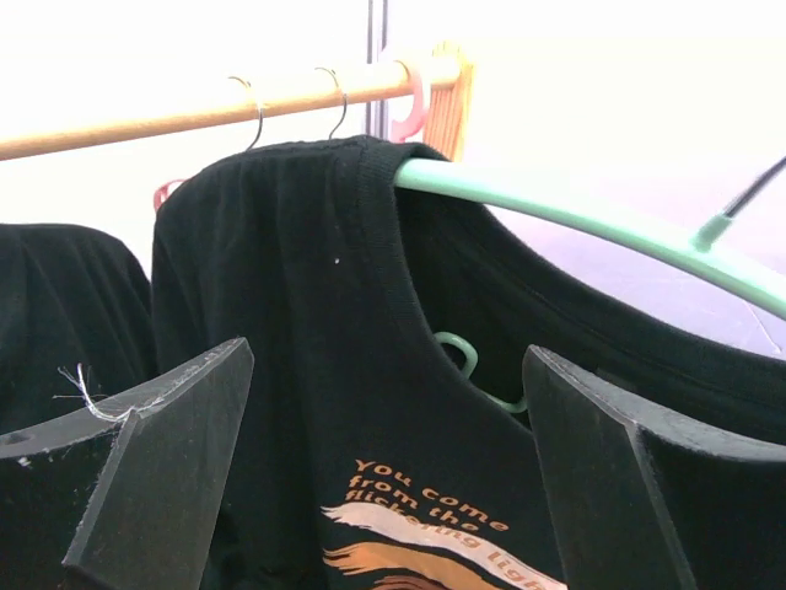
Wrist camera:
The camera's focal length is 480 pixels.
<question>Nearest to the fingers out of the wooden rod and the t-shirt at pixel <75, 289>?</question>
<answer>wooden rod</answer>
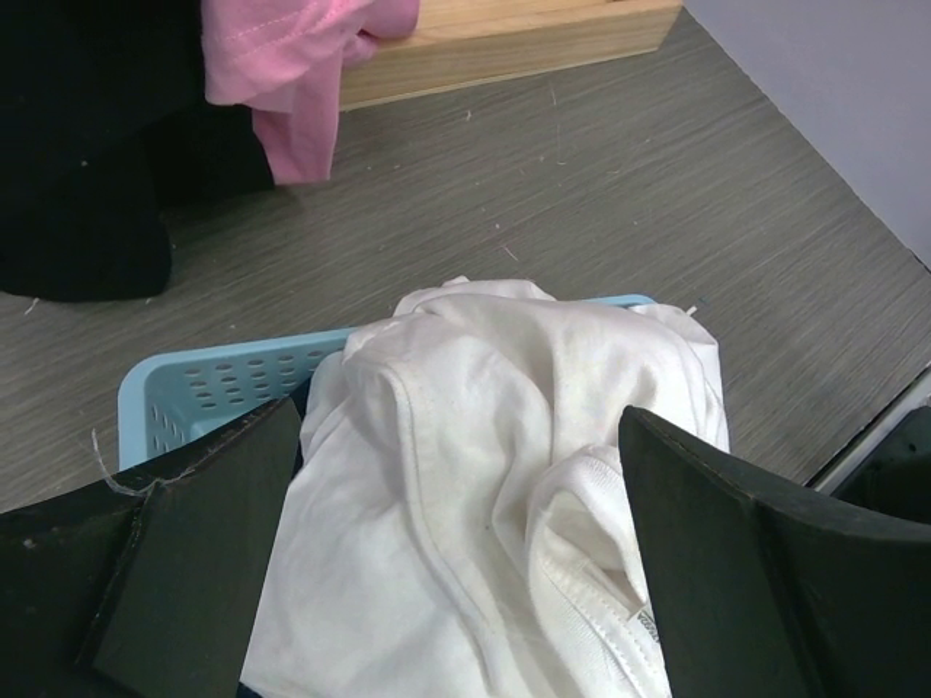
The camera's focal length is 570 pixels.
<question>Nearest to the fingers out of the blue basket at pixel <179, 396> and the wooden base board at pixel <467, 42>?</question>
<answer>blue basket</answer>
